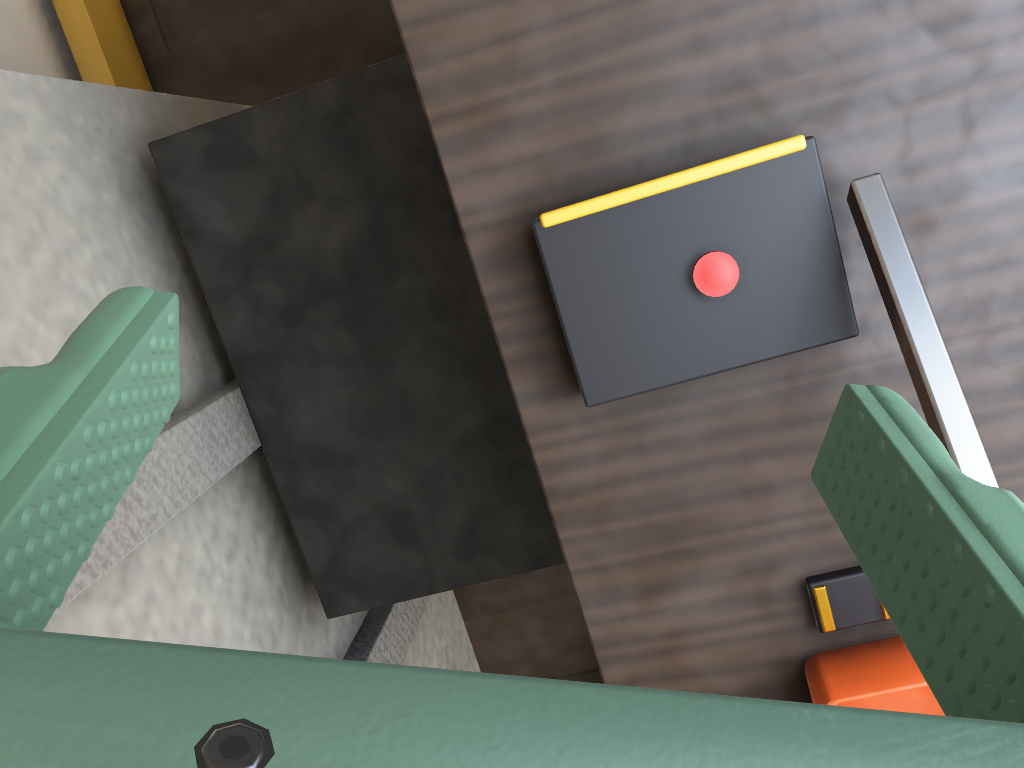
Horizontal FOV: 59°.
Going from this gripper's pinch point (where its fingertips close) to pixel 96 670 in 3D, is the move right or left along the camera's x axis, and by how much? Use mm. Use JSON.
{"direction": "left", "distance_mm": 28}

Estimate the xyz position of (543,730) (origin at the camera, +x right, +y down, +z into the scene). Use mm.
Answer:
(2, 24, 62)

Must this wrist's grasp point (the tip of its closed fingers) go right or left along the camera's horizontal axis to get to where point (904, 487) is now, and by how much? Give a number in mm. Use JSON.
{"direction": "right", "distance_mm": 57}

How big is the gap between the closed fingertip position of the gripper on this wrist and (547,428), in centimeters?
34.9

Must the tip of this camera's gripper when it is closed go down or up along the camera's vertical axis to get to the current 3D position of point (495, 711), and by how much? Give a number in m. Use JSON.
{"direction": "down", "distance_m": 0.022}

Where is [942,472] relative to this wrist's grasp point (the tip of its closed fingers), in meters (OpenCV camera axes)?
(0.062, 0.012, -0.023)

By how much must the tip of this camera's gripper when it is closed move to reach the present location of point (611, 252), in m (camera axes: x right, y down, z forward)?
(0.049, -0.066, 0.290)

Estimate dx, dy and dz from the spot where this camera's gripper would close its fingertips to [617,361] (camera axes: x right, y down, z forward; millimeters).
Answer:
(53, -12, 303)

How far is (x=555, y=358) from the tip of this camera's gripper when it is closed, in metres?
0.338

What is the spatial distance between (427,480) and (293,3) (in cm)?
75.2

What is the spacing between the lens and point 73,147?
682mm

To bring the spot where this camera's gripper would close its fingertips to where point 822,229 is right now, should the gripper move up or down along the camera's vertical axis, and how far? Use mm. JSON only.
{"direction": "up", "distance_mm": 75}

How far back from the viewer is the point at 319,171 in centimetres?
71.9

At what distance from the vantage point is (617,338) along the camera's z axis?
453 millimetres

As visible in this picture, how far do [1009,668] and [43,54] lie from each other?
1273 millimetres

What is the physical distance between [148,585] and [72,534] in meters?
0.573

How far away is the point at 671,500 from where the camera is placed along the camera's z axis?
1.649ft

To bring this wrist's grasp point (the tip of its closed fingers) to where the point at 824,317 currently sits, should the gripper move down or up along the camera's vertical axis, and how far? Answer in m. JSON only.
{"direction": "up", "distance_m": 0.034}

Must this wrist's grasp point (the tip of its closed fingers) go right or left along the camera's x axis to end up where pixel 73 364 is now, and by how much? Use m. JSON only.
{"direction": "left", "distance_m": 0.058}

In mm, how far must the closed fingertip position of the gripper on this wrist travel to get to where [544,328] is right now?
336
